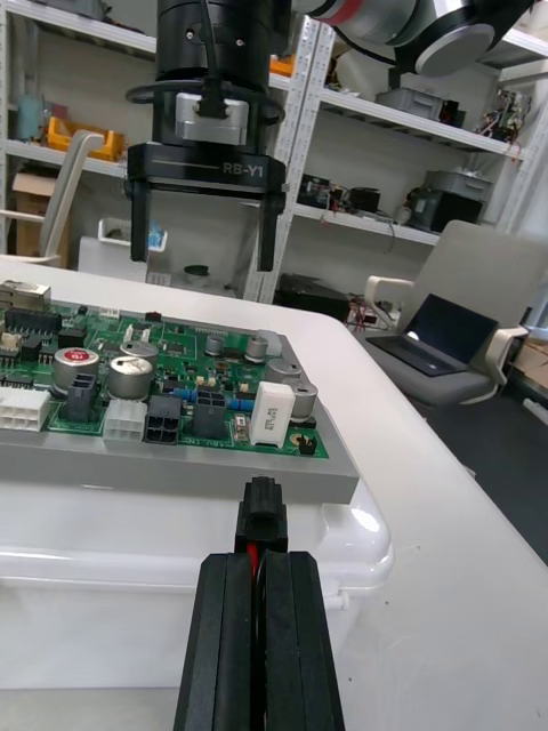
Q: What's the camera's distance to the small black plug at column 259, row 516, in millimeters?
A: approx. 117 millimeters
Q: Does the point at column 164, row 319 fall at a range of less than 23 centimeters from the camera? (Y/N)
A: N
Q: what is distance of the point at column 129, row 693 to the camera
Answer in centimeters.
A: approx. 21.8 centimeters
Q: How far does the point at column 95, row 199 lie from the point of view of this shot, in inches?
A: approx. 103.8 inches
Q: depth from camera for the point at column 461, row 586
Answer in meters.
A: approx. 0.333 meters
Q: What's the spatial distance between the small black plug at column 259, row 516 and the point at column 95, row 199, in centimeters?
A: approx. 290.7 centimeters
